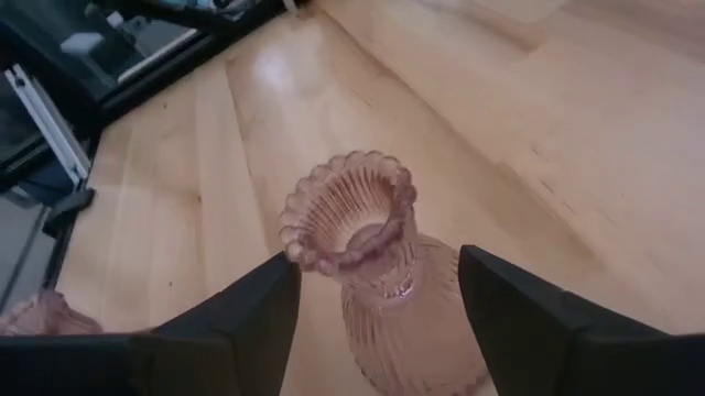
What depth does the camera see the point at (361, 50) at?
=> 12.9 inches
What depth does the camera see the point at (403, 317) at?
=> 6.2 inches
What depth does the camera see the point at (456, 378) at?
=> 5.4 inches
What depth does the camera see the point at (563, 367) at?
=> 2.5 inches
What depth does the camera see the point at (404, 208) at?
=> 4.0 inches
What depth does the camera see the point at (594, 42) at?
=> 8.5 inches
